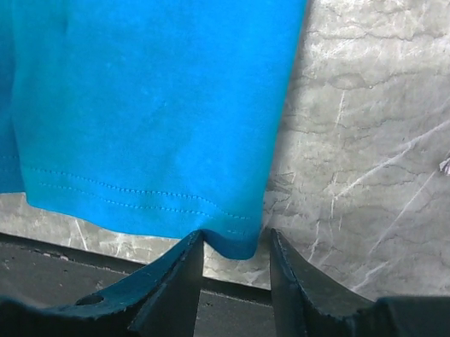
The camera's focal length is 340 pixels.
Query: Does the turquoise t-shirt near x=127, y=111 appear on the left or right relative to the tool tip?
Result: Should be left.
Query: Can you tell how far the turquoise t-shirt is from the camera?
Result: Maybe 13.6cm.
